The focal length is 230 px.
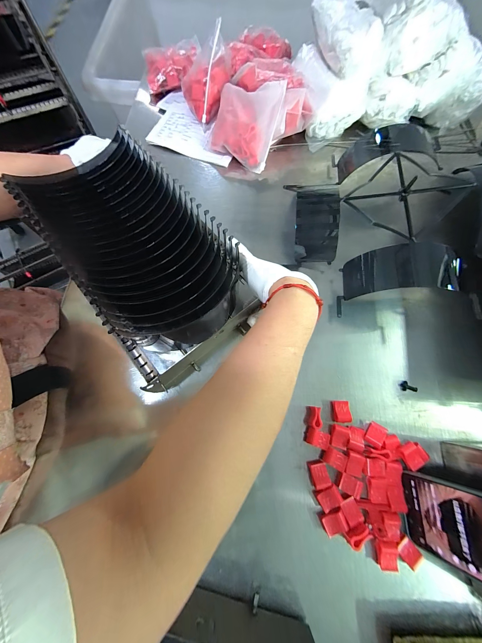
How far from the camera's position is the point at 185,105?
1.586ft

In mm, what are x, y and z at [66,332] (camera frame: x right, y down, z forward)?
(-265, 16, 345)

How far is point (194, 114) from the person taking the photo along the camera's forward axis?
1.563 ft

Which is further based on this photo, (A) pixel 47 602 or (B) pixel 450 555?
(B) pixel 450 555

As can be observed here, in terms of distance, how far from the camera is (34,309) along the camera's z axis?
1.092ft

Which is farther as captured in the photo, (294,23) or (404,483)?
(294,23)

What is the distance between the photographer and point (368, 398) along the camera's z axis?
322 mm

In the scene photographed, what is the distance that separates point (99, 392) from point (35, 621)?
32.9 centimetres

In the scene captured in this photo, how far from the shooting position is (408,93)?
0.434 metres

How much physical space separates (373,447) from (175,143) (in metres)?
0.626

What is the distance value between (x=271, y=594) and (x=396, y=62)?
0.796m

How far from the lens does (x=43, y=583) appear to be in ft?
0.344

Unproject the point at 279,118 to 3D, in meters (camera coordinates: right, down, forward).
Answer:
(0.069, -0.360, 0.404)

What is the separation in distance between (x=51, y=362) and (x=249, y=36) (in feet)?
2.445

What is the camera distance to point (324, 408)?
32.2 centimetres

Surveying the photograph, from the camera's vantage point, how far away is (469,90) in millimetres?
436

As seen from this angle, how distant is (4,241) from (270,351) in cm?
177.7

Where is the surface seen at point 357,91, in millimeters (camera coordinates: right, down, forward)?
(214, -423, 419)

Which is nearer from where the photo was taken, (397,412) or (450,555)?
(450,555)

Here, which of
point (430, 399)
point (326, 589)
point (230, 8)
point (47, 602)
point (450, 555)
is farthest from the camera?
point (230, 8)

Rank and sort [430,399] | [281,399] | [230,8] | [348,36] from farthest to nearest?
1. [230,8]
2. [348,36]
3. [430,399]
4. [281,399]

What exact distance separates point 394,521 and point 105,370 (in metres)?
0.471

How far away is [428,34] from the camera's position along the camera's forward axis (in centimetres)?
36.6
